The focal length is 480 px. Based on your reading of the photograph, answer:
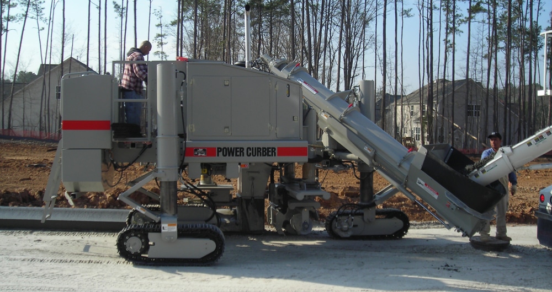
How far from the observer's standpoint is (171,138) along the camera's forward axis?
6.71 metres

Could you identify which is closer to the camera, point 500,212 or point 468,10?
point 500,212

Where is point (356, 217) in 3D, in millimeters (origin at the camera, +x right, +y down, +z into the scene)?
(1505, 1330, 8984)

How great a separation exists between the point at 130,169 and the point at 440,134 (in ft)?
104

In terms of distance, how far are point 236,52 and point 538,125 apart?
1561 inches

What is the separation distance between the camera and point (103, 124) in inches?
272

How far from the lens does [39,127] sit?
4500cm

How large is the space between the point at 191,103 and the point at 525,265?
559 cm

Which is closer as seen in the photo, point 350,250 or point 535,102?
point 350,250

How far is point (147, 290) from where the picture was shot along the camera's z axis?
577cm

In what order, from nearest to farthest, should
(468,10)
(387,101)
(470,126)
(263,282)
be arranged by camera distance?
(263,282), (468,10), (470,126), (387,101)

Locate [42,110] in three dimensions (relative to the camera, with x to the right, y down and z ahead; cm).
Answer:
(-2275, -347, 4700)

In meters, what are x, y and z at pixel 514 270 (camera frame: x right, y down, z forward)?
(3.44, 1.81, 6.98)

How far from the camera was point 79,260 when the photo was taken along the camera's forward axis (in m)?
7.03

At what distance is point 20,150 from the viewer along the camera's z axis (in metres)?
24.4

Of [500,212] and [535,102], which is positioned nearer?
[500,212]

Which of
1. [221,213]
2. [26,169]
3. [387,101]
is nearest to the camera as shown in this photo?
[221,213]

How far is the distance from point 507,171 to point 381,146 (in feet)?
6.20

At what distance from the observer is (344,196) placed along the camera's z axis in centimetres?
1333

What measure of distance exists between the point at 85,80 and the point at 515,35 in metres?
39.3

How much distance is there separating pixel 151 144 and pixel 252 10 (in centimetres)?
2645

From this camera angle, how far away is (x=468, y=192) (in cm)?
722

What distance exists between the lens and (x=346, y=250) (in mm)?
8047
